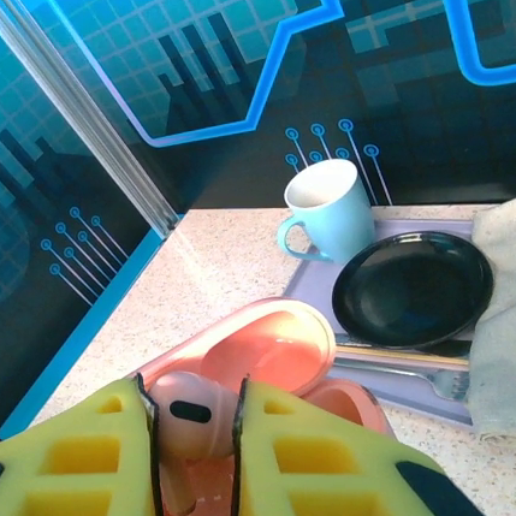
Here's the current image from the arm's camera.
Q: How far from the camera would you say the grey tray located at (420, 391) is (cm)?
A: 40 cm
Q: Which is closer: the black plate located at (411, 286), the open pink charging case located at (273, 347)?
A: the open pink charging case
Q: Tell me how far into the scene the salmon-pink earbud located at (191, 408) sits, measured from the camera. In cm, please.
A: 8 cm
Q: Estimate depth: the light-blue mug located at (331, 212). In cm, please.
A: 49 cm
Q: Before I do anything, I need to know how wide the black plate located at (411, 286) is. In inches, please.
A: 6 in
